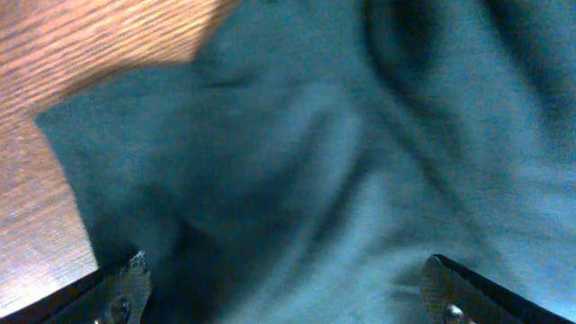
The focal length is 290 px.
Distance and direction, both horizontal and vertical, from the gripper's aim to the garment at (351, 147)? Tell me briefly. Answer: 0.028 m right and 0.025 m up, roughly.
please estimate depth for the garment
Tell me briefly. Answer: Around 0.124 m.
